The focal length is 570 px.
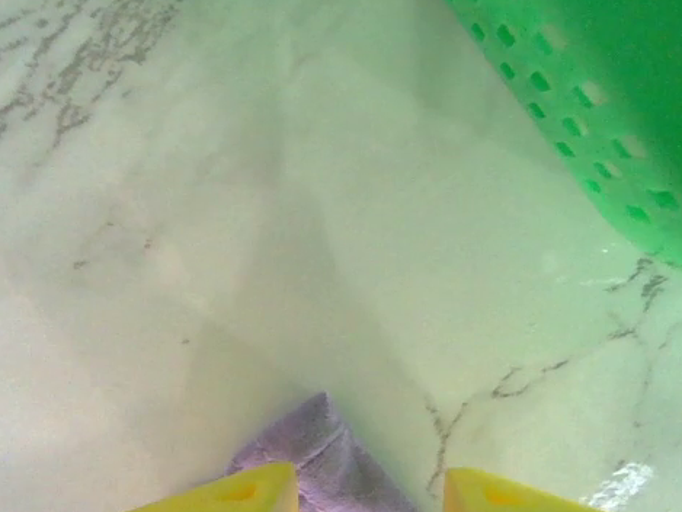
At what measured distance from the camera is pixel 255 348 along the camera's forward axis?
10.4 cm

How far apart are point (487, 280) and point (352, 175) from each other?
32 millimetres

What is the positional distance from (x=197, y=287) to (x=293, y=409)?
0.028 metres

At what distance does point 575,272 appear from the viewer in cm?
10.6

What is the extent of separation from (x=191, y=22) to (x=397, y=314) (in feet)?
0.207

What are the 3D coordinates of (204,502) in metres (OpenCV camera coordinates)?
(-0.018, 0.032, 0.075)

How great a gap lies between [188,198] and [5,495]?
2.43 inches

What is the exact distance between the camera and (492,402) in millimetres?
107

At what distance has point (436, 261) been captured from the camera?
0.105 metres

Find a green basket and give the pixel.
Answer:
(660, 45)

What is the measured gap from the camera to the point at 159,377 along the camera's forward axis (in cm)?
10.3

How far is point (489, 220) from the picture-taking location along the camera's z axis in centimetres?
10.5

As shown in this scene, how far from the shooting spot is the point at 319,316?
10.4cm

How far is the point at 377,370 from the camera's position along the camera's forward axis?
0.105 metres

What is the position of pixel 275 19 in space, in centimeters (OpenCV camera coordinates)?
(-1.1, -4.1, 10.2)
